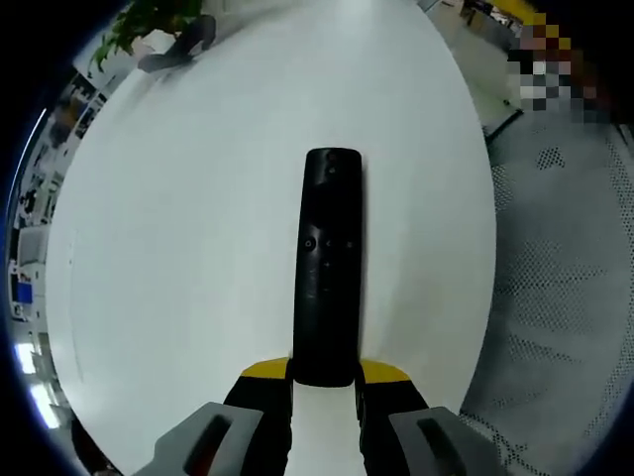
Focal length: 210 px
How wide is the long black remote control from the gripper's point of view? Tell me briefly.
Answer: In reality, the long black remote control is 0.034 metres wide.
